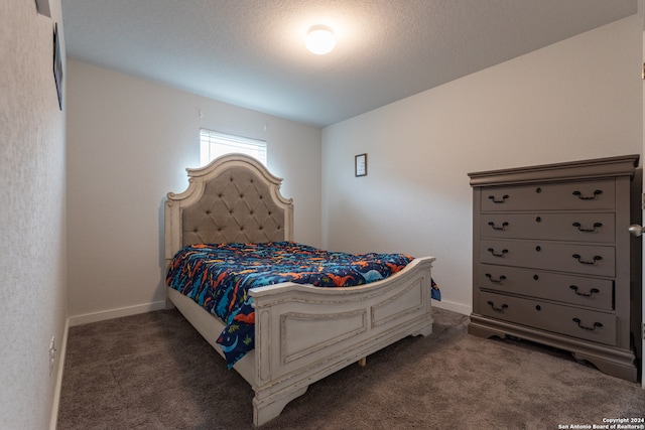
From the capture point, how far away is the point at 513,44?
2.37 m

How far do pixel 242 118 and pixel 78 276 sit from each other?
2.41 meters

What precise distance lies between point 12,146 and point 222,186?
2.60 meters

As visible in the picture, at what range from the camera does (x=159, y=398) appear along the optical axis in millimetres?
1559

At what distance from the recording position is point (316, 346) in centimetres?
157

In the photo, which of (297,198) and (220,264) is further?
(297,198)

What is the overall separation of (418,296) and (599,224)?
4.12 feet

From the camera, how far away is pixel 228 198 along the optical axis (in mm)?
3291

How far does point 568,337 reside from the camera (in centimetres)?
194

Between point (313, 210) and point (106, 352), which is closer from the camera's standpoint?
point (106, 352)

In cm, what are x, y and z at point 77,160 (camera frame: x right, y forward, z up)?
(-226, 262, 50)

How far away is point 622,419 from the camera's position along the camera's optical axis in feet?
4.53

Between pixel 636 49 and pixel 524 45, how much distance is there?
0.69 metres

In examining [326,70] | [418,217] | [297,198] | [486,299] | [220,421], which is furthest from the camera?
[297,198]

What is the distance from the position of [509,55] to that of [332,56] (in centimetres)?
158

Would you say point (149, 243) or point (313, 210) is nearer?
point (149, 243)

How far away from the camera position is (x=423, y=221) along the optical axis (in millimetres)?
3225

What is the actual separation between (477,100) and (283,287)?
2.69 metres

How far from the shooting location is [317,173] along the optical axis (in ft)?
14.7

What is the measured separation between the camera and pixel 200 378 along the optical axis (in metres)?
1.74

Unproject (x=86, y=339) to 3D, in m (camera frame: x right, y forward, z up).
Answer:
(-1.88, 2.27, -1.00)

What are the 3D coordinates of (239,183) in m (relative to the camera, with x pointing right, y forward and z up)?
(-0.99, 3.38, 0.37)

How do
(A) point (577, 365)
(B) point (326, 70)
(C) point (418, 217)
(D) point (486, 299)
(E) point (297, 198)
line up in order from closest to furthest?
(A) point (577, 365) < (D) point (486, 299) < (B) point (326, 70) < (C) point (418, 217) < (E) point (297, 198)
